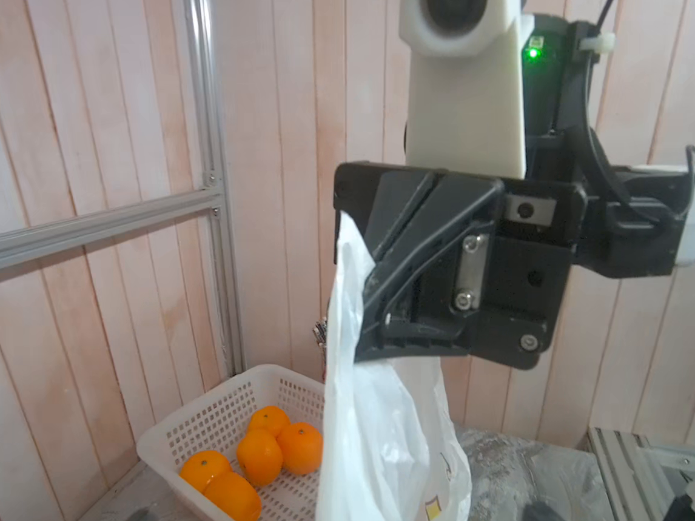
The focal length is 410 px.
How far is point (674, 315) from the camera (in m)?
0.640
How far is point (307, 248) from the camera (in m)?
0.794
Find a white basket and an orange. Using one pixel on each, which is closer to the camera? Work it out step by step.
White basket: at (209, 423), depth ~ 63.5 cm
Orange: at (229, 490), depth ~ 51.7 cm
Compare the depths: 51.7 < 63.5
Answer: orange
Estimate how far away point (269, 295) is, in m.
0.850
